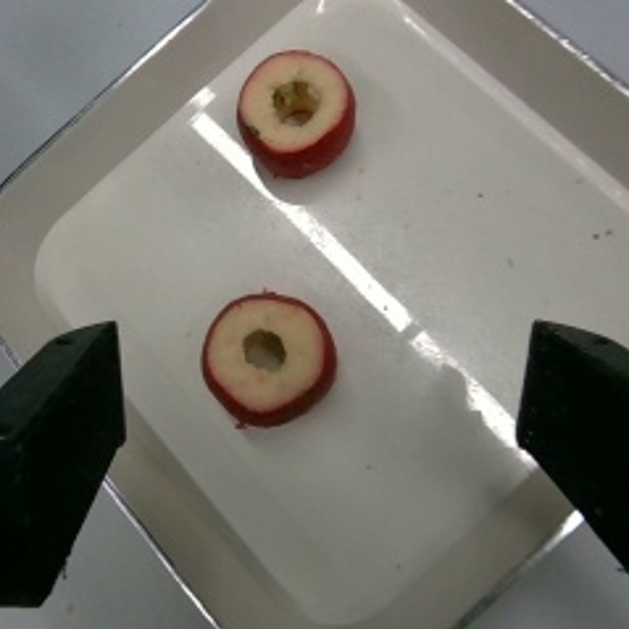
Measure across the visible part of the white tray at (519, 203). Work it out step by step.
Actual size ≈ 15.0 cm
Edges: (125, 503), (595, 66)
Size in the image = √((595 − 125)² + (503 − 66)²) = 642 px
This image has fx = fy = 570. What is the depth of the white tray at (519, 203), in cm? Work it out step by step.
Depth = focal length × actual size ÷ size in the image = 570 × 15.0 ÷ 642 = 13.3 cm
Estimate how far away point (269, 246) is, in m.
0.152
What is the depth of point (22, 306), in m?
0.154
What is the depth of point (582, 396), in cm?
8.1
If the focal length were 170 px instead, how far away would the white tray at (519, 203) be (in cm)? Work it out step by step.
Depth = focal length × actual size ÷ size in the image = 170 × 15.0 ÷ 642 = 4.0 cm
